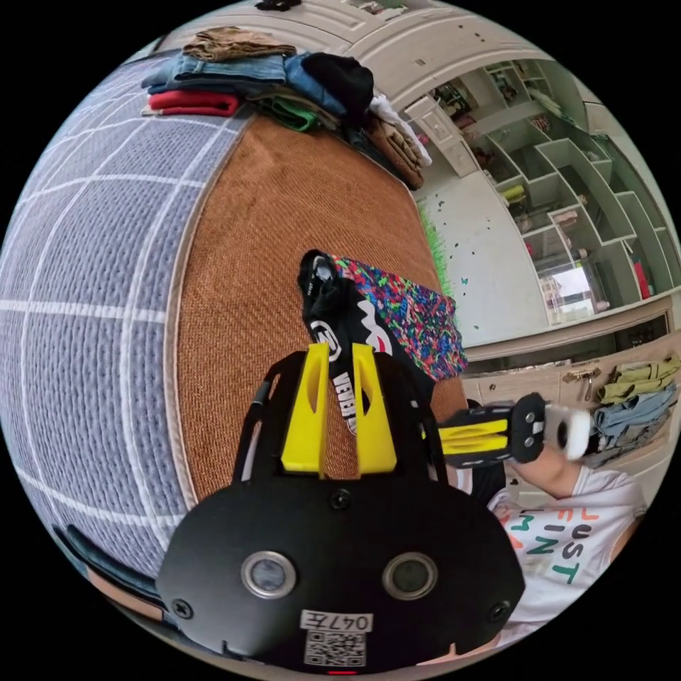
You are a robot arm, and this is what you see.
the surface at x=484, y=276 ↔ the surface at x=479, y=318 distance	19.3 inches.
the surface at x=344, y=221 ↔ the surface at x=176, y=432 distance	26.1 inches.
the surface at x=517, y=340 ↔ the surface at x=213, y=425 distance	103.2 inches.
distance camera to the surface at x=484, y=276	73.9 inches.
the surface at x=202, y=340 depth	10.6 inches.
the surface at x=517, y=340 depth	68.1 inches.
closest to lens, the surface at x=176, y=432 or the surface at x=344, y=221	The surface at x=176, y=432.
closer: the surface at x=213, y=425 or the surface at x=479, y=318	The surface at x=213, y=425.
